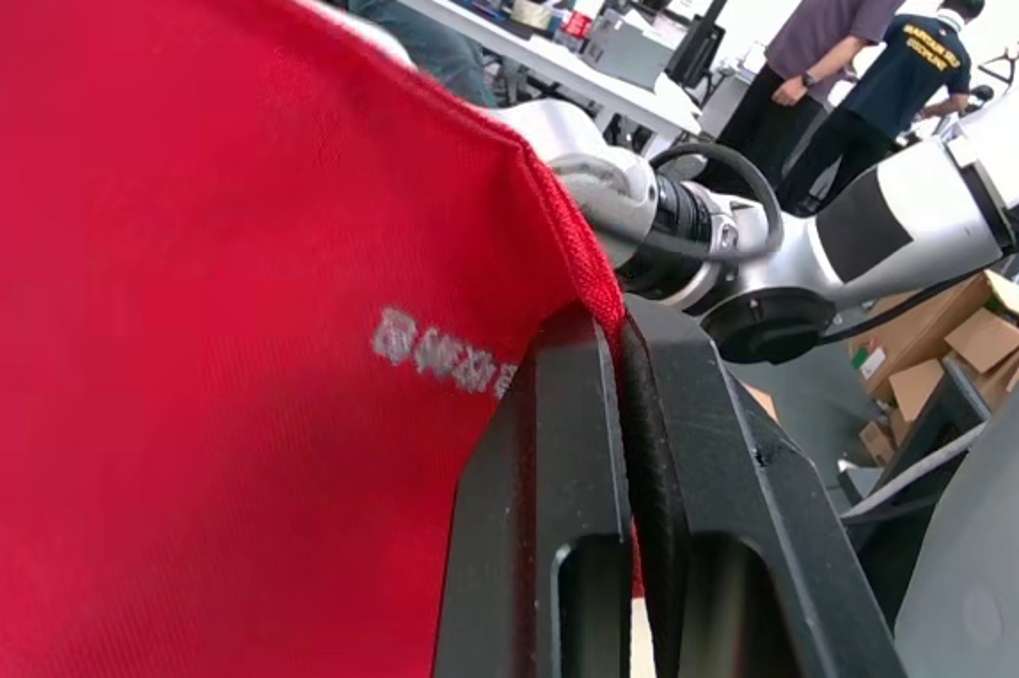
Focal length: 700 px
(1) Checking: how far is the black strip at (861, 233) from my camera right now (m)? Use a full sentence.
Solution: In this image, the depth of the black strip at (861, 233) is roughly 0.327 meters.
(2) For my lab report, what is the width of the black strip at (861, 233) (m)? Use a full sentence.
Solution: The black strip at (861, 233) is approximately 0.034 meters in width.
(3) how far away is the red pouch at (268, 270) from the camera in this shot
Use m. Use a full sentence.
Solution: The red pouch at (268, 270) is at a depth of 0.105 meters.
